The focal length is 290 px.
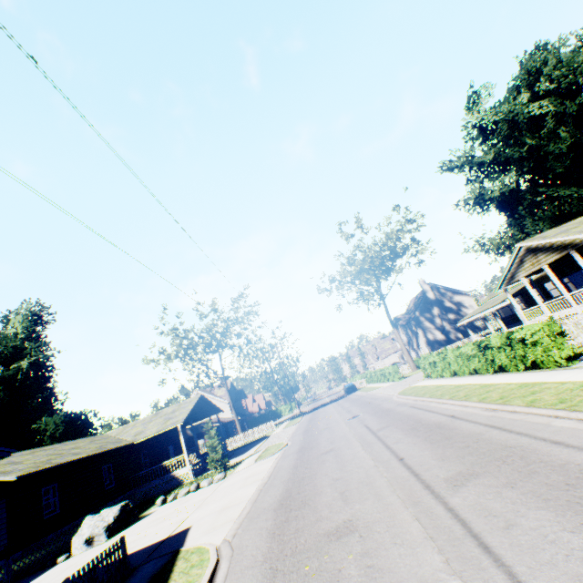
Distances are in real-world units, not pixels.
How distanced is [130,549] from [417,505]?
457 inches

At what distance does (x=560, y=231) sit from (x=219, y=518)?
26521 millimetres

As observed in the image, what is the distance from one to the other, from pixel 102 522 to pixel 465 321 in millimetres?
36260

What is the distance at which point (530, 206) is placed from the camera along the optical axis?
2138 inches

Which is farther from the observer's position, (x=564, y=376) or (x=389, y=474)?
(x=564, y=376)

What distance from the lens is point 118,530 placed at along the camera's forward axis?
15.2m

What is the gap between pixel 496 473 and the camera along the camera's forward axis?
5754 mm

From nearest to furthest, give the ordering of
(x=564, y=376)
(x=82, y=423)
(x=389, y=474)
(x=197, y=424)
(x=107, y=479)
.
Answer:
(x=389, y=474) → (x=564, y=376) → (x=107, y=479) → (x=197, y=424) → (x=82, y=423)

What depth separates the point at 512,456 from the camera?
6.13 metres

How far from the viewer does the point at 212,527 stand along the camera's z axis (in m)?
9.51

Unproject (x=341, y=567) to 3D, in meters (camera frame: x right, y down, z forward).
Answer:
(0.83, 4.61, 4.86)

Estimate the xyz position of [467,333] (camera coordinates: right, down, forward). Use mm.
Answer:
(27967, 6721, 46250)

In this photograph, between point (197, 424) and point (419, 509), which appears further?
point (197, 424)

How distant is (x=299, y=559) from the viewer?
18.5 ft

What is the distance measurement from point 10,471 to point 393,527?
2071 centimetres

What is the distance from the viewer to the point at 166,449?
3047 centimetres

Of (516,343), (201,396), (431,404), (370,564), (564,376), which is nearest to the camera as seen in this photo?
(370,564)

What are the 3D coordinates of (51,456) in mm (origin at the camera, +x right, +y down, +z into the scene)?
(-15864, 10927, 19266)

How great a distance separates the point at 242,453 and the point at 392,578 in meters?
26.8

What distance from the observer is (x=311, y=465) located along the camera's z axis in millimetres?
12375

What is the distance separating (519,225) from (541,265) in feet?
131

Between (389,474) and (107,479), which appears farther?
(107,479)

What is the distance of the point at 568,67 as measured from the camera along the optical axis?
3594cm
